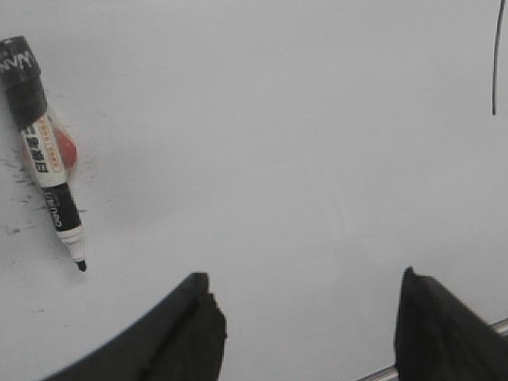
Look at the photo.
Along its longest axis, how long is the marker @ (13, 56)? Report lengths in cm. It measures roughly 13.9cm.
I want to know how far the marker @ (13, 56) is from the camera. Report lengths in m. That's 0.275m.
